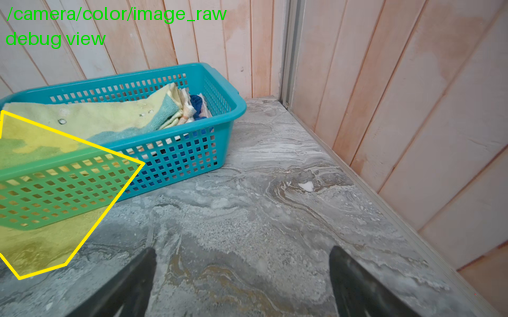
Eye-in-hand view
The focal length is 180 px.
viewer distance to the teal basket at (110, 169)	8.2 inches
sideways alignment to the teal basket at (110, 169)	left by 6.0 inches
